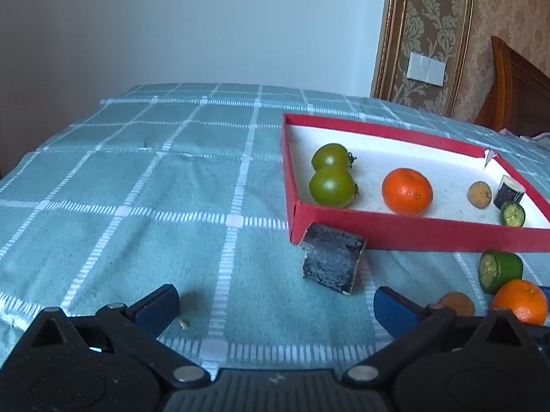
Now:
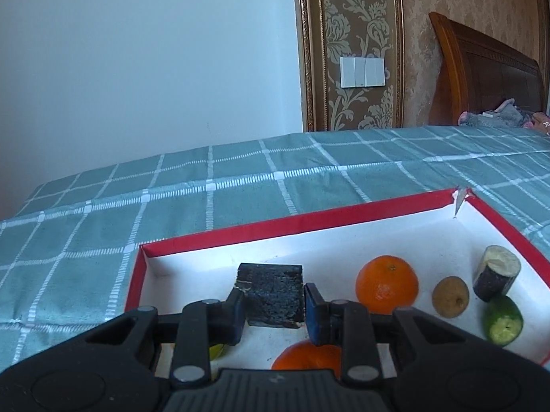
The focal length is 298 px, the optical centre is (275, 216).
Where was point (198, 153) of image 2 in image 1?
[292, 91]
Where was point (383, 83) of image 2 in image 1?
[440, 84]
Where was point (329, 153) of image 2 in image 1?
[397, 115]
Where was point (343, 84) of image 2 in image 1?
[408, 75]
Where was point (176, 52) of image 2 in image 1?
[279, 11]
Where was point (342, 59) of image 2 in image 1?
[412, 54]
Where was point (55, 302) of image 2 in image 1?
[190, 142]
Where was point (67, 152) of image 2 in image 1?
[161, 67]
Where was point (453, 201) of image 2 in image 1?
[484, 156]
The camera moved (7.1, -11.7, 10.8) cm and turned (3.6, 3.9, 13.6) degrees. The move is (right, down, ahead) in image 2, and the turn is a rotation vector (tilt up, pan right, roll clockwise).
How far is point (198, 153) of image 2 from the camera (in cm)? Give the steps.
Match in image 1: (292, 91)
Lens distortion: too large to triangulate
Depth by eye: about 50.3 cm
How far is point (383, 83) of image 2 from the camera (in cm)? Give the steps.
Match in image 1: (440, 84)
Lens distortion: too large to triangulate
Depth by eye: about 81.3 cm
